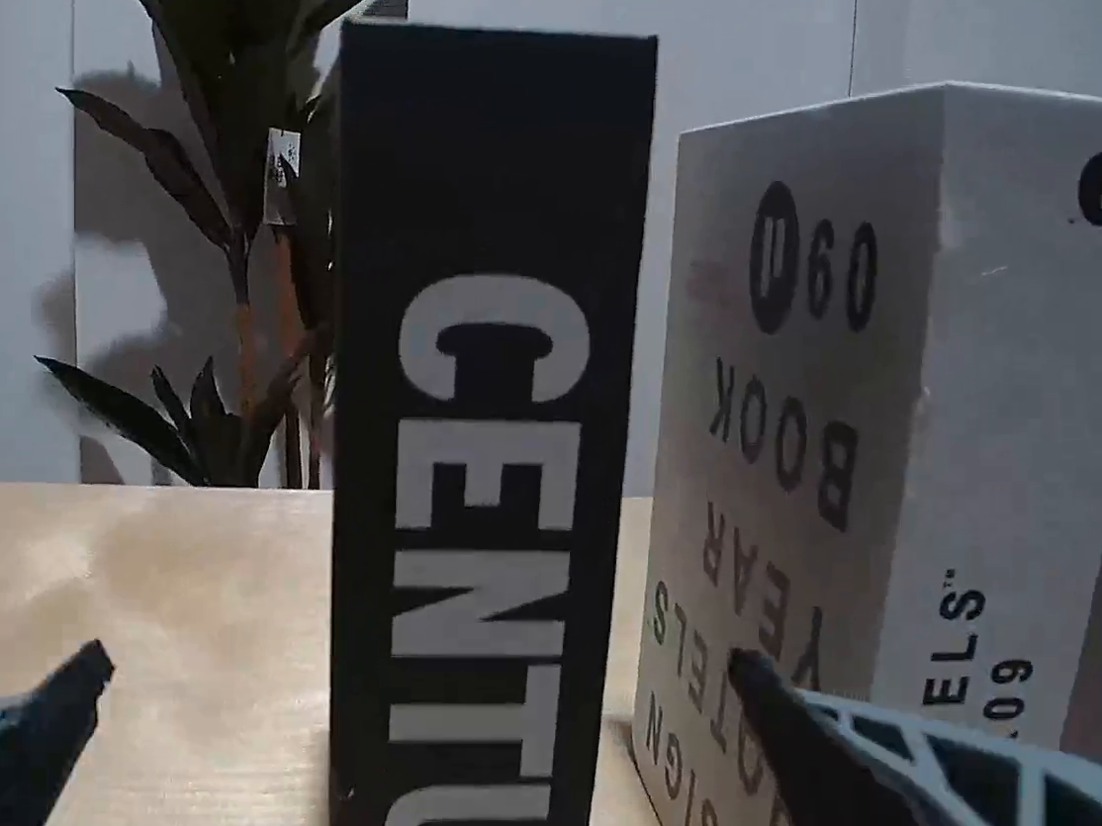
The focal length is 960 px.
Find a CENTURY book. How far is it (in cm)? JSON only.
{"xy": [472, 620], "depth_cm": 15.6}
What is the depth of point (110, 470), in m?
1.538
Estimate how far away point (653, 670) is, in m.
0.323
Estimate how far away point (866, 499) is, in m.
0.181
